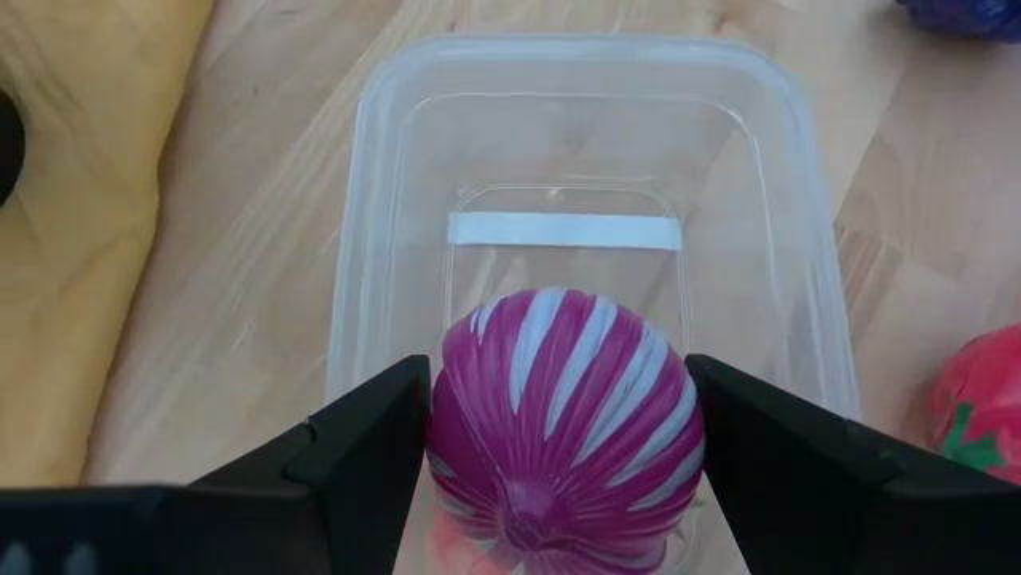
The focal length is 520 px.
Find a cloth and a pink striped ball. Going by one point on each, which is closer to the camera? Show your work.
Cloth: at (93, 55), depth ≈ 19.1 cm
Pink striped ball: at (568, 433), depth ≈ 8.2 cm
Comparison: 8.2 < 19.1
Closer: pink striped ball
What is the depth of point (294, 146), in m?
0.191
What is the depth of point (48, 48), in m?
0.192
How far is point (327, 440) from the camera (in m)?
0.069
